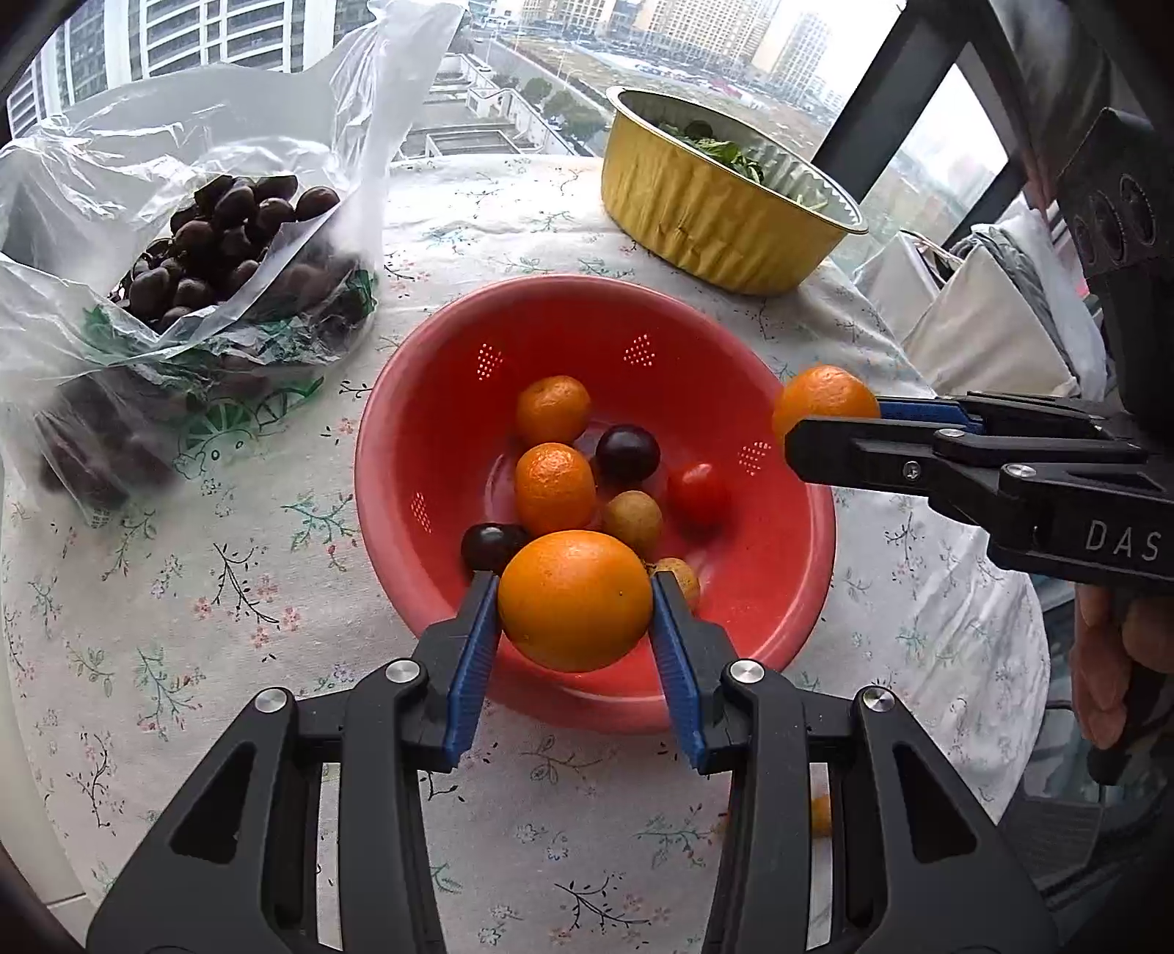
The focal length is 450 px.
Query: A laser rangefinder at the camera fires one pulse that strikes both the smooth orange at (572, 594) and the cherry tomato at (698, 492). Does the reflection off the smooth orange at (572, 594) come back later? Answer in JSON.
Result: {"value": "no"}
Query: Sliding the red colander at (438, 452) away from the cherry tomato at (698, 492)? Push it left or right, as the camera sees it? Answer in JSON.
Result: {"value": "left"}
Query: Compared with the cherry tomato at (698, 492), does the smooth orange at (572, 594) need the focus ring turned more toward infinity? Answer in JSON.
Result: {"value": "no"}
